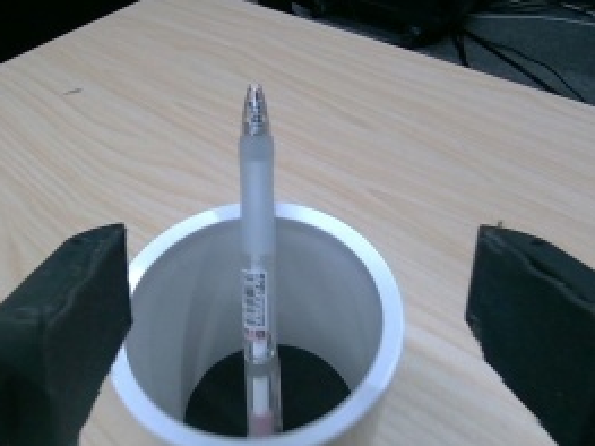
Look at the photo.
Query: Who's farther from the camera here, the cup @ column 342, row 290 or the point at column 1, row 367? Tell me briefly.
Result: Probably the cup @ column 342, row 290.
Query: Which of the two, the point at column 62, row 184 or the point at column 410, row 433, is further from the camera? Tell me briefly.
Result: The point at column 62, row 184 is further away.
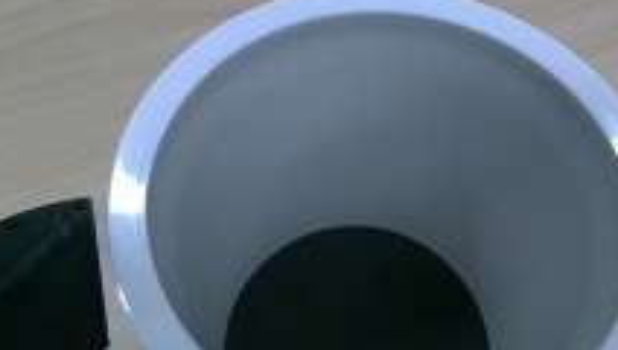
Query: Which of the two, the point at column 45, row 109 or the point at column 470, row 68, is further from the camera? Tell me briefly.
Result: The point at column 45, row 109 is further away.
